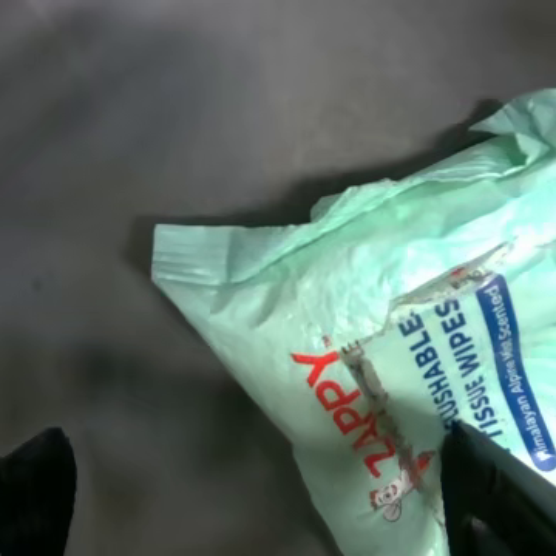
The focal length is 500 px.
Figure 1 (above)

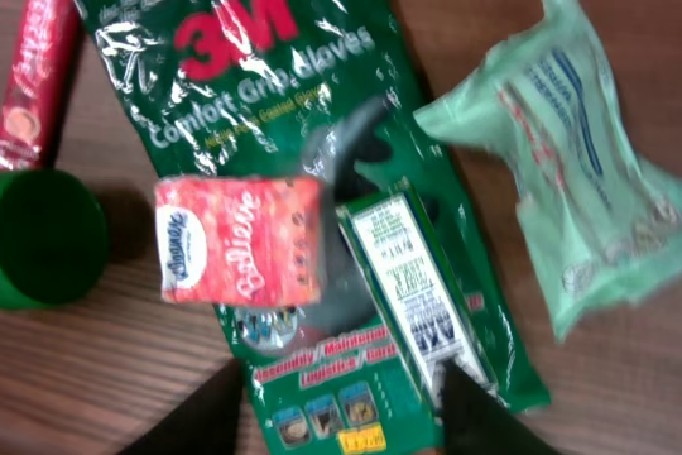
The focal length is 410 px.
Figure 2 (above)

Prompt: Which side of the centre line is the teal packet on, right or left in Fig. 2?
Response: Right.

